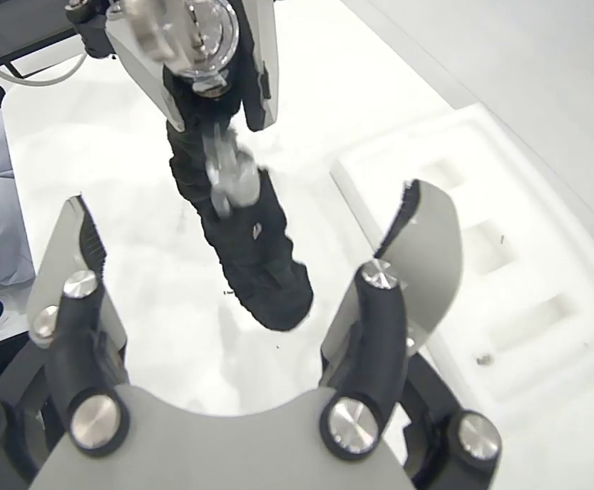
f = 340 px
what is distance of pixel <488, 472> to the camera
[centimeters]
7.7cm, roughly.
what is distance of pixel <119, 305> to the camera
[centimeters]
38.2cm, roughly.
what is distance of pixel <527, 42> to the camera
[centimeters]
135.9cm, roughly.
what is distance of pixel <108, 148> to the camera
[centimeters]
43.8cm, roughly.
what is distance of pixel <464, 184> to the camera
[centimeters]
42.4cm, roughly.
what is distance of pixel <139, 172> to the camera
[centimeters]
43.1cm, roughly.
